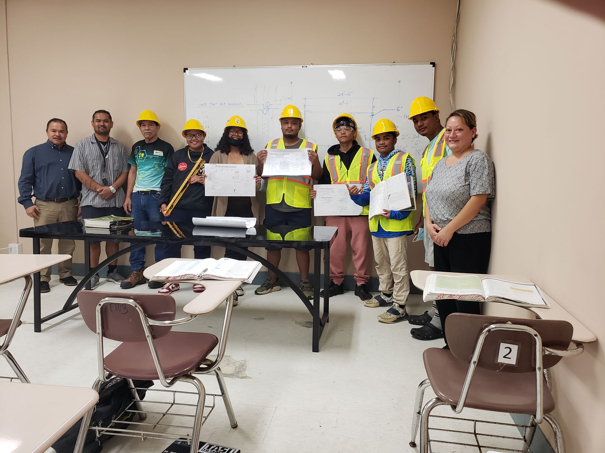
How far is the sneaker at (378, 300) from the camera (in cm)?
400.5
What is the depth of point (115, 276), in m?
4.72
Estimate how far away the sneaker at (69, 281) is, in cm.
466.0
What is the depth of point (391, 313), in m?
3.61
